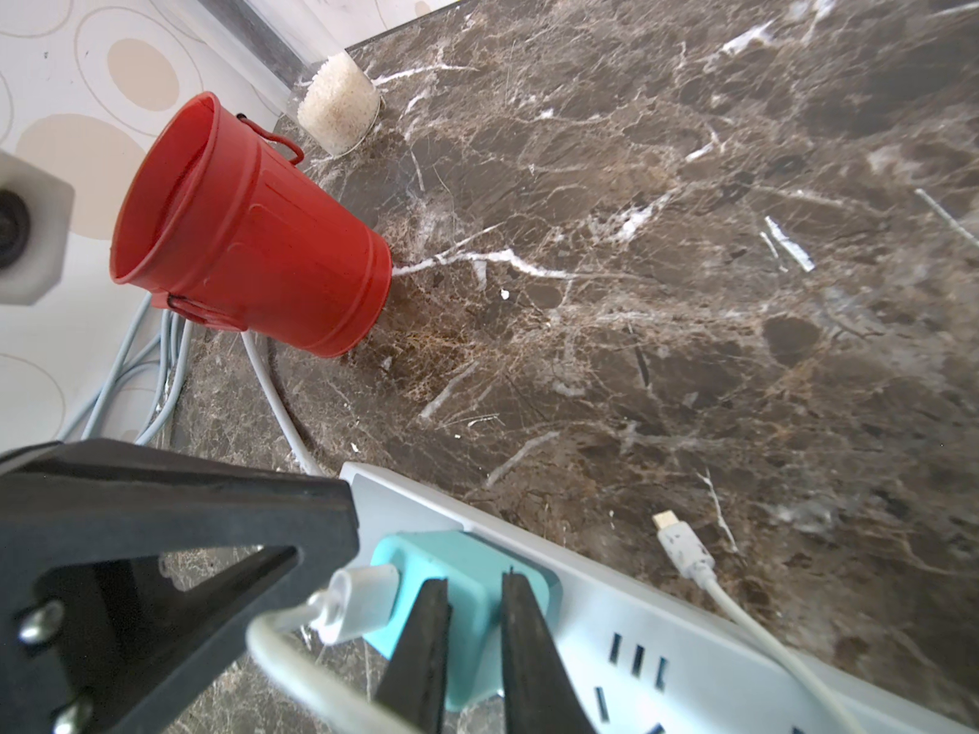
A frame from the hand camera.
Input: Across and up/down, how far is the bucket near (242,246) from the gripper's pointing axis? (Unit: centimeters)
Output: left: 11.3 and up: 4.8
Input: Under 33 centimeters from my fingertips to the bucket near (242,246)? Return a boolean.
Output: true
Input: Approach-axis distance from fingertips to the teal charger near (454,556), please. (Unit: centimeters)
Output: 1.4
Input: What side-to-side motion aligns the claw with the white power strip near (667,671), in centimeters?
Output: right: 5.2
